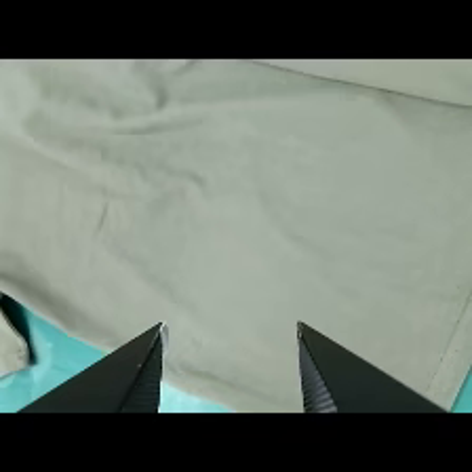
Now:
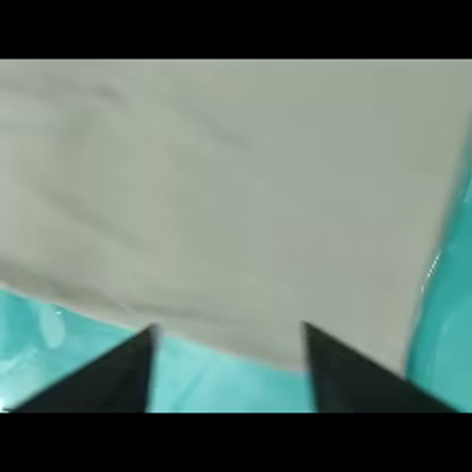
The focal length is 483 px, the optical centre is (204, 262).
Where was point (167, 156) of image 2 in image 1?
[249, 249]
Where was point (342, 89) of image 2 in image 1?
[413, 235]
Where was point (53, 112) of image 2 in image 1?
[155, 188]
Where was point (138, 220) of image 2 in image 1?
[207, 295]
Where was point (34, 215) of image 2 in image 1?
[110, 268]
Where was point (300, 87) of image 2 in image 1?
[378, 224]
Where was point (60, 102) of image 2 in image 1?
[164, 181]
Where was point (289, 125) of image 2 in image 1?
[362, 251]
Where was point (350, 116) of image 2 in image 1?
[415, 258]
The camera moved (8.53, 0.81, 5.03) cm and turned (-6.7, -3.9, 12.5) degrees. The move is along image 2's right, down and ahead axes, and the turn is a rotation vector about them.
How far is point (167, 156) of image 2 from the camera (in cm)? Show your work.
Match in image 1: (249, 249)
Lens distortion: small
With the camera's turn undone = (249, 249) rotated by (6.7, 3.9, -12.5) degrees = (273, 179)
Disparity in x = 273 - 167 = 106 px
Pixels from centre = 273 - 204 = 69 px
Depth = (focal length · move right - pixels from centre · move ahead) / disparity = (483 · 8.53 - 69 · 5.03) / 106 = (4119.99 - 347.07) / 106 = 3772.92 / 106 = 35.6 cm
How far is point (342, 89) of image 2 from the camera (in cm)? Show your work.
Match in image 1: (413, 235)
Lens distortion: small
With the camera's turn undone = (413, 235) rotated by (6.7, 3.9, -12.5) degrees = (440, 125)
Disparity in x = 440 - 342 = 98 px
Pixels from centre = 440 - 204 = 236 px
Depth = (focal length · move right - pixels from centre · move ahead) / disparity = (483 · 8.53 - 236 · 5.03) / 98 = (4119.99 - 1187.08) / 98 = 2932.91 / 98 = 29.9 cm
